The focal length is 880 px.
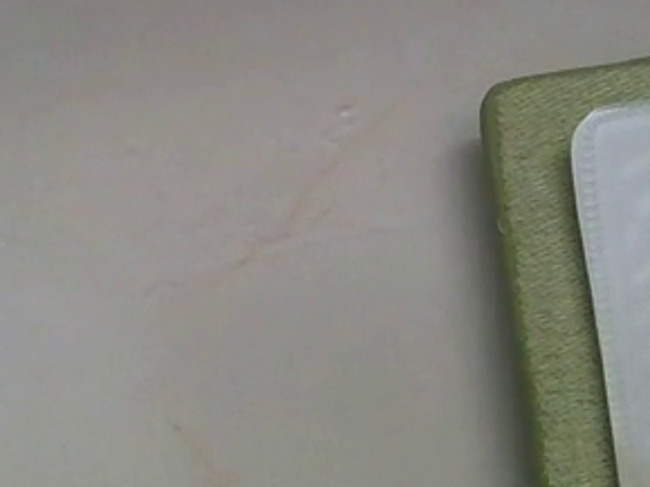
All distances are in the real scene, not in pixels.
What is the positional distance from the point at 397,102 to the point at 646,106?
0.096 ft

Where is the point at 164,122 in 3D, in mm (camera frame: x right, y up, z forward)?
(-19, 14, 106)

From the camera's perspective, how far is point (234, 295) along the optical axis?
0.343 ft

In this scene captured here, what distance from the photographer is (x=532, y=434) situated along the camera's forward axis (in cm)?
10.3

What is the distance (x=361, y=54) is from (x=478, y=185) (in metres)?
0.021

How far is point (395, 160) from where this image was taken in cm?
10.7

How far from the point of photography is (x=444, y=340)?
105 millimetres

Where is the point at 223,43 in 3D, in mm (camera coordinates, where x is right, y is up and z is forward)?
(-12, 24, 108)

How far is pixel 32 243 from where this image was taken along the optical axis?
104 millimetres

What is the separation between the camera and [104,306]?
10.4 centimetres

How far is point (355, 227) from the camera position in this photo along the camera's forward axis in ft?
0.347

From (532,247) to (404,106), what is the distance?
23mm

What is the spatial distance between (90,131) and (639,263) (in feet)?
0.218

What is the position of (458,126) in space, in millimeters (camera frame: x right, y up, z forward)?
(16, 14, 108)

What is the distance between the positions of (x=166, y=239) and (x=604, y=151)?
2.05 inches

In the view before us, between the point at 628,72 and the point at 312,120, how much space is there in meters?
0.038

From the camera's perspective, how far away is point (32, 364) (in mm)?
103

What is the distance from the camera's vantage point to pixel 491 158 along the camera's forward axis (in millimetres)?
104
